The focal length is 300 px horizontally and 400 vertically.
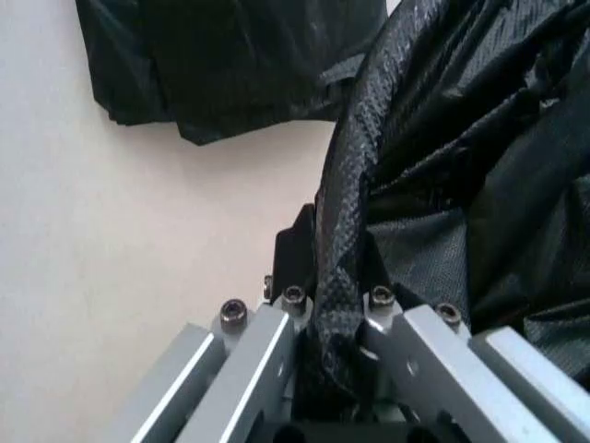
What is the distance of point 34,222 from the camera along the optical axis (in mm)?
310

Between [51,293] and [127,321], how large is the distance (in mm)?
88

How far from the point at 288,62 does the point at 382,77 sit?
25.7 centimetres

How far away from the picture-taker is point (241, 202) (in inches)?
16.70

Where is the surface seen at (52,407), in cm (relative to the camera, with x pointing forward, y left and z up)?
(37.5, 30.6, -17.4)

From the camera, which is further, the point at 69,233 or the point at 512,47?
the point at 69,233

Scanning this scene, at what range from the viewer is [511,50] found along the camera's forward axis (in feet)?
0.442

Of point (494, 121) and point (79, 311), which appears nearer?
point (494, 121)

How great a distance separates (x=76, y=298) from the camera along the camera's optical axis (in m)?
0.353

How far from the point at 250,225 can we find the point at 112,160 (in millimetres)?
187

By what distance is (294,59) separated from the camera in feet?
1.098

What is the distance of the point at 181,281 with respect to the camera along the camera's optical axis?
41.4 cm

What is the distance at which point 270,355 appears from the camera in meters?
0.071

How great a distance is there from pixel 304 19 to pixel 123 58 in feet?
0.619

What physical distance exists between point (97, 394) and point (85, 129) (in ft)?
0.878

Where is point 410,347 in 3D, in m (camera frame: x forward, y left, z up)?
(0.076, -0.030, -0.024)

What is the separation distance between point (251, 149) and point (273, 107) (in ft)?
0.241

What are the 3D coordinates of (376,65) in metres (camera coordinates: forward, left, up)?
(0.099, -0.028, 0.039)

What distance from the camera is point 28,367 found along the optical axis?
348mm

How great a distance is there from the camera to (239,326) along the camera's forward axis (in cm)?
8.7

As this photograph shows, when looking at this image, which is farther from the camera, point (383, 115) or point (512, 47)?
point (512, 47)

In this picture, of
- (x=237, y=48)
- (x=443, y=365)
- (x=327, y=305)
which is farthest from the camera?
(x=237, y=48)

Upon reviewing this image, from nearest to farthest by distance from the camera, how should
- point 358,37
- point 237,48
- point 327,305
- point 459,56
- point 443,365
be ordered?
point 443,365
point 327,305
point 459,56
point 237,48
point 358,37
